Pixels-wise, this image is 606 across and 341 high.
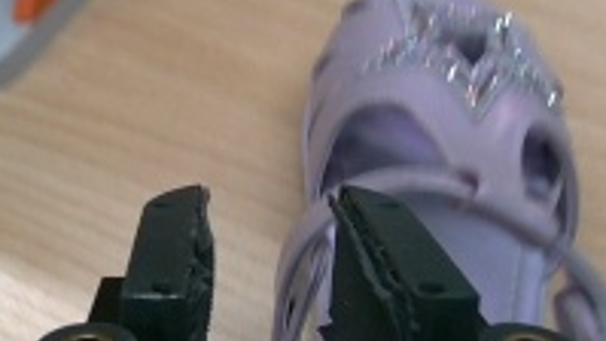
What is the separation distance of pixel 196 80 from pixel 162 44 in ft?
0.066

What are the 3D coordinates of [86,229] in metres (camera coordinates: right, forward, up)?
(-0.061, 0.179, -0.017)

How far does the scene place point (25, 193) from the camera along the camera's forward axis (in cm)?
18.3

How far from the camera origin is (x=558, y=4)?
254mm

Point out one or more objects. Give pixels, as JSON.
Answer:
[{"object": "sandal", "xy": [440, 120]}]

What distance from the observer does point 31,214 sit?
180mm

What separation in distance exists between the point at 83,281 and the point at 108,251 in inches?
0.43

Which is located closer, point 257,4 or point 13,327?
point 13,327

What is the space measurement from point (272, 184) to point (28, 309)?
7.7 centimetres

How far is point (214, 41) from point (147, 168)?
5.6 cm

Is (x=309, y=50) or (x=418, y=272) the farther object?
(x=309, y=50)

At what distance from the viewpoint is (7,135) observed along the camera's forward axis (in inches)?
7.62

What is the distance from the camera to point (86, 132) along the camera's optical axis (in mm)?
198

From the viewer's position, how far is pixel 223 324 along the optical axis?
0.170 metres

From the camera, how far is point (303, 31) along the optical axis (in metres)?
0.232

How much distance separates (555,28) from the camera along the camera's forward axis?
247mm

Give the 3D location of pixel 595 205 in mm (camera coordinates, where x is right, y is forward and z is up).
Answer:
(84, 206, -11)
